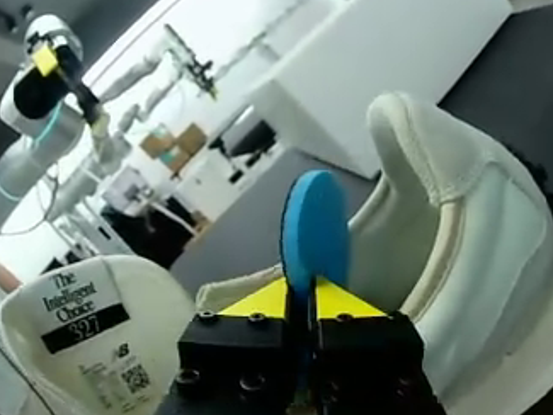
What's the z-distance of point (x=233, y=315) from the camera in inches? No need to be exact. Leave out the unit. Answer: 4
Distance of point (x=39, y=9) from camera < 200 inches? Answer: yes
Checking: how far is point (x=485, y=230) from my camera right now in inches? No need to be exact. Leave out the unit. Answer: 4
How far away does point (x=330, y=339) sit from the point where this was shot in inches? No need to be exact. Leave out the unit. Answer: 3
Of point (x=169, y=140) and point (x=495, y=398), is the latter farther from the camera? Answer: no
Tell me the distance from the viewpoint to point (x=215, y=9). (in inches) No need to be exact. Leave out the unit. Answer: 161
